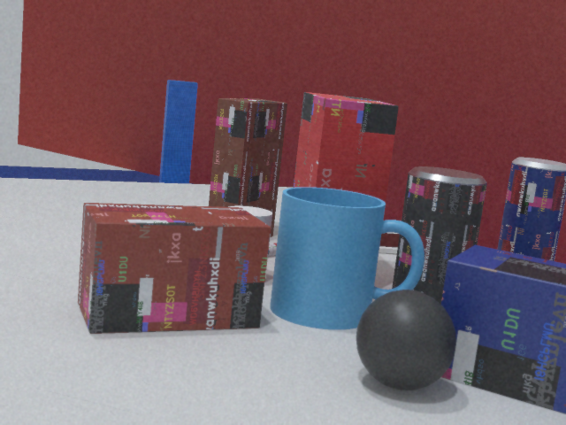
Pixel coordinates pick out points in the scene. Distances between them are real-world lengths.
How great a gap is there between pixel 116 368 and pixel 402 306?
0.183m

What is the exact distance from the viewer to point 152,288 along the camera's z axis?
1.777 feet

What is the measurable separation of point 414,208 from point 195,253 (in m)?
0.198

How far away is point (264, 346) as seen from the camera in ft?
1.790

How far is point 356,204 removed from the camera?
2.131 ft

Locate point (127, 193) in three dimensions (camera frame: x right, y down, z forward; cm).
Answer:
(-21.2, -2.6, 104.9)

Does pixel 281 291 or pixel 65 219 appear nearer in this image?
pixel 281 291

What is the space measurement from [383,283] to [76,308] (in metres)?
0.300

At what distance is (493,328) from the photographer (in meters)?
0.503

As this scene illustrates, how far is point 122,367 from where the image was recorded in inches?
19.02

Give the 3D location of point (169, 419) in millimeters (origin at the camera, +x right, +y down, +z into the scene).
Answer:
(-63, 114, 423)

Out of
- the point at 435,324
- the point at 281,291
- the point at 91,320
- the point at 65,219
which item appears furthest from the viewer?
the point at 65,219

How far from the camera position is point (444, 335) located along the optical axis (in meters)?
0.473

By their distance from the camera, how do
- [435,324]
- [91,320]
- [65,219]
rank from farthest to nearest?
[65,219], [91,320], [435,324]

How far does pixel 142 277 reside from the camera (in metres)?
0.537

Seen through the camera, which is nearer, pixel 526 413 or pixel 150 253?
pixel 526 413

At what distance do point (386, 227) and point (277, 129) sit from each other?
27.6 cm

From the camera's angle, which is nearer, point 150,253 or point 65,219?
point 150,253

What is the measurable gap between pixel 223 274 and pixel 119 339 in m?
0.087

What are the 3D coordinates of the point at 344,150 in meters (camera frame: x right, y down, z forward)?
(0.054, -0.055, 0.676)

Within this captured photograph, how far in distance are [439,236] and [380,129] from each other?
4.42 inches

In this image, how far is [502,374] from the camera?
503 mm

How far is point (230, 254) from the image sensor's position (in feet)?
1.831
